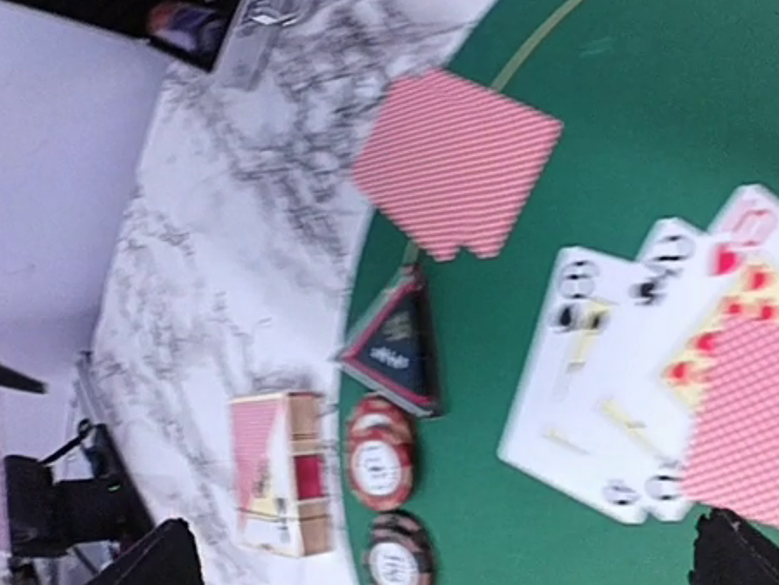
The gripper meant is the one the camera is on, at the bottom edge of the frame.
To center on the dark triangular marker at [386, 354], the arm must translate left.
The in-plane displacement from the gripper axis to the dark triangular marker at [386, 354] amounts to 3 cm left and 7 cm down.
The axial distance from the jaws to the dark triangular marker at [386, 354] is 16 cm.
